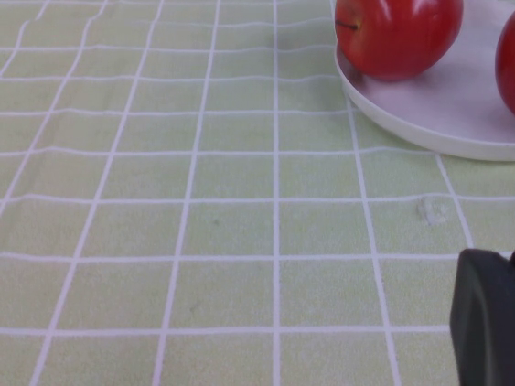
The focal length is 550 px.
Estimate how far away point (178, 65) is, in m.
0.394
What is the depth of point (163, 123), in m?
0.345
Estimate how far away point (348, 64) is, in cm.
37.8
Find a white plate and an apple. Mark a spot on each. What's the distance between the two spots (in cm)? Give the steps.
White plate: pixel (450, 111), depth ≈ 35.5 cm
Apple: pixel (399, 2), depth ≈ 32.6 cm
Difference across the image ≈ 7.1 cm
Depth difference = 35.5 - 32.6 = 2.9 cm
Straight-line distance = sqrt(difference across the image^2 + depth difference^2) = sqrt(7.1^2 + 2.9^2) = 7.7 cm
